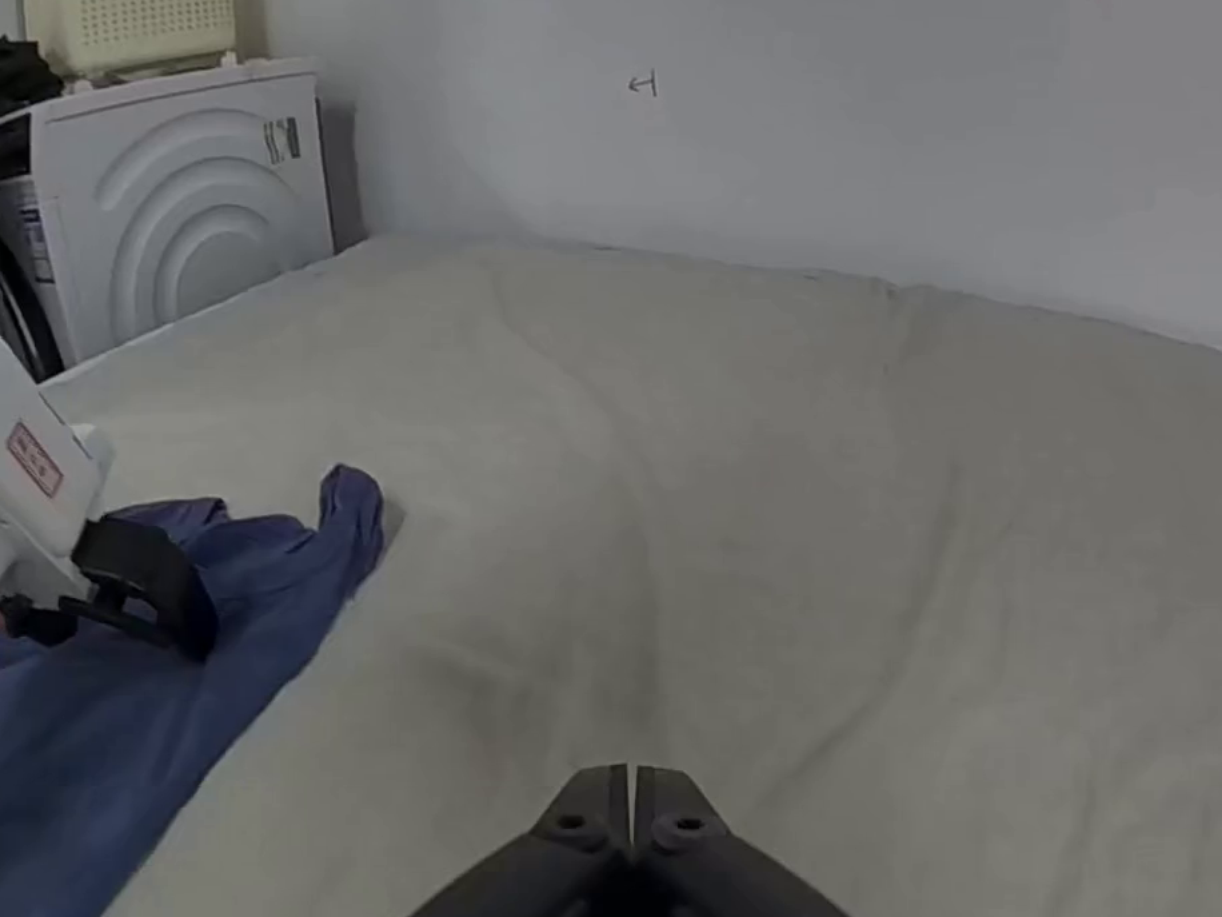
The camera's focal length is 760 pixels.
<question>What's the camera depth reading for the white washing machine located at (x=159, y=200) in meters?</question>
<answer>approx. 0.951 m</answer>
